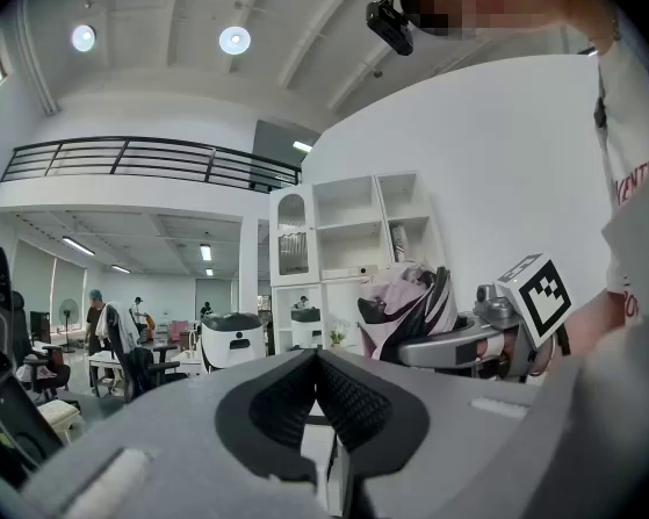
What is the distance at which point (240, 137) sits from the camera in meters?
2.633

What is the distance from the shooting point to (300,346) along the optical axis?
103.0 cm

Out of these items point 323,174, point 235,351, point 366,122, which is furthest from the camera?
point 323,174

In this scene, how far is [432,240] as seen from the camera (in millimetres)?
932

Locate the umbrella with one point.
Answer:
(402,303)

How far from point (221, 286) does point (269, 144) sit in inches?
162.55

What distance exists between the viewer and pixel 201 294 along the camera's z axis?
4.368m

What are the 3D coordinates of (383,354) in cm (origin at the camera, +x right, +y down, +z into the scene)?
(6.4, 10.0, 16.8)

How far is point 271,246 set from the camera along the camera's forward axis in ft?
3.412

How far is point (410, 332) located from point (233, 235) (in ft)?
11.614

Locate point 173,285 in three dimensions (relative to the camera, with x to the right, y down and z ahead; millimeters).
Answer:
(-4607, 755, 4247)

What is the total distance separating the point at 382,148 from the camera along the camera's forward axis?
53.34 inches

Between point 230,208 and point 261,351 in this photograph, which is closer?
point 261,351

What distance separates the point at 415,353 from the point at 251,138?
3805 millimetres

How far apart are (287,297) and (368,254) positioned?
618 mm

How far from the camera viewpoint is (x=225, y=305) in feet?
15.354

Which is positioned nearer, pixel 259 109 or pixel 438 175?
pixel 438 175

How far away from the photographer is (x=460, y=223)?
2.460 feet
